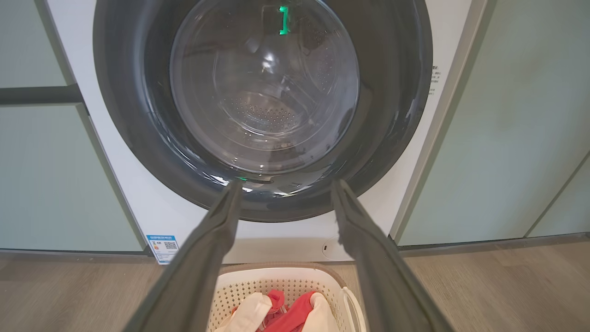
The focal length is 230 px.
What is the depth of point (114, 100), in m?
0.331
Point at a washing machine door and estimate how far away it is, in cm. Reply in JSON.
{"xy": [138, 115], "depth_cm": 35.4}
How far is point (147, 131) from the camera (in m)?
0.369
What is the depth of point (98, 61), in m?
0.301
